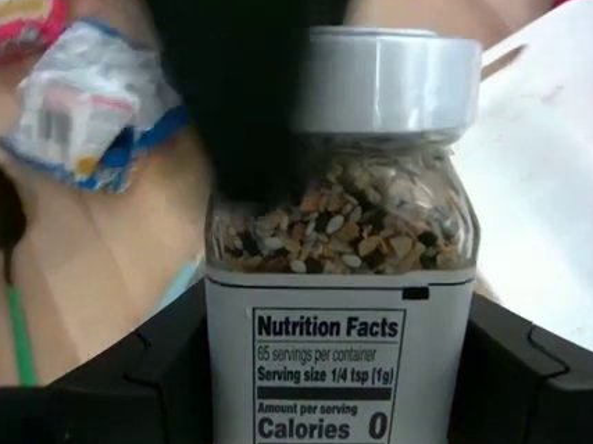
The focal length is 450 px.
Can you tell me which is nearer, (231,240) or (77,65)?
(231,240)

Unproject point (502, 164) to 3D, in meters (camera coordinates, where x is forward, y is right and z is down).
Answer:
(0.282, 0.127, -0.036)

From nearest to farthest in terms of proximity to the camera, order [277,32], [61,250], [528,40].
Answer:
[277,32], [528,40], [61,250]

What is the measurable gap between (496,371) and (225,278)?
0.047 meters

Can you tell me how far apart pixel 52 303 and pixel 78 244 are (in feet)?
0.133

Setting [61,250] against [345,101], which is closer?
[345,101]

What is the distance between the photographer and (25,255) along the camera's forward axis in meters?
0.298

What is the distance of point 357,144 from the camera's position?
2.32 inches

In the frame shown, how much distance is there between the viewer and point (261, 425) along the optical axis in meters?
0.071

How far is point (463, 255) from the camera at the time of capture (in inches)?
2.58

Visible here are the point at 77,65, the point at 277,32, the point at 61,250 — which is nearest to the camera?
the point at 277,32

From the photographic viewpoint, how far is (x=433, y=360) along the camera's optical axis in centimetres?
6.9

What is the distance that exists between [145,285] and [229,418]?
0.757ft

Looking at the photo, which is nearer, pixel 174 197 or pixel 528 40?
pixel 528 40

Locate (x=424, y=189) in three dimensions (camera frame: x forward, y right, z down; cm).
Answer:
(6.3, 1.8, -0.5)

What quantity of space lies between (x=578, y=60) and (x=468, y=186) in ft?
0.302

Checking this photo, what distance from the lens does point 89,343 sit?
28.1 centimetres

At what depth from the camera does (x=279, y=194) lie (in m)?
0.059

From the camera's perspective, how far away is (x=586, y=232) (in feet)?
0.880

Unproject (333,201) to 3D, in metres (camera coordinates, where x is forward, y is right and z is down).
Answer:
(0.061, 0.005, -0.003)

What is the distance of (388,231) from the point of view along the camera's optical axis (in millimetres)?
62

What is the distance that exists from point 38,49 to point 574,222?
1.251 feet

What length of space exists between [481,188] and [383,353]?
0.782ft
